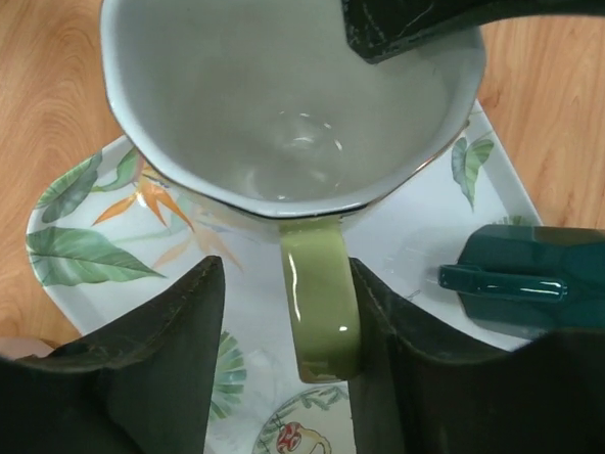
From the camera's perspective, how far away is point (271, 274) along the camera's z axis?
0.289 m

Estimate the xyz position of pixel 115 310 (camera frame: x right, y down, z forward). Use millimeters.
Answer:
(-111, 49, 255)

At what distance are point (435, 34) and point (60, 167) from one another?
22.6 centimetres

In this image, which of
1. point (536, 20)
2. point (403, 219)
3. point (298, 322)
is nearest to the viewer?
point (298, 322)

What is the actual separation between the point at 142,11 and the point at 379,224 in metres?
0.243

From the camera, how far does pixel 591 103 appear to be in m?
0.403

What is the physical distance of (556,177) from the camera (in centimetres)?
39.0

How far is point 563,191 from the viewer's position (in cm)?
39.4

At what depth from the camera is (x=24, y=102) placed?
0.236 m

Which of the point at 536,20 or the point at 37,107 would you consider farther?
the point at 536,20

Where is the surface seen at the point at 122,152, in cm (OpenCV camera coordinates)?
(-10.5, -4.3, 24.8)

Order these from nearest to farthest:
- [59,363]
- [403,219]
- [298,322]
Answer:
1. [59,363]
2. [298,322]
3. [403,219]

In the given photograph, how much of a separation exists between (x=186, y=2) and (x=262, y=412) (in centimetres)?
25.7

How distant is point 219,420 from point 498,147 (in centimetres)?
28.0

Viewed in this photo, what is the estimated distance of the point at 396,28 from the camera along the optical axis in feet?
0.339

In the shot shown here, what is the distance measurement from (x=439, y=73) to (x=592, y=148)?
0.380m

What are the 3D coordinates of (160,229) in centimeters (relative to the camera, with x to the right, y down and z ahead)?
(-8.6, 0.1, 26.3)

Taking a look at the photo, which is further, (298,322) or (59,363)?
(298,322)

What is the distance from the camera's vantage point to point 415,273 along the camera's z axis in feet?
1.081

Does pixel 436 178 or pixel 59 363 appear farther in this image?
pixel 436 178

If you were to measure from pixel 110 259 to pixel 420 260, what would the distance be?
0.705 feet

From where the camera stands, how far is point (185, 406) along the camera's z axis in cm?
10.3

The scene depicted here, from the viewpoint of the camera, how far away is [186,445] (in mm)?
104
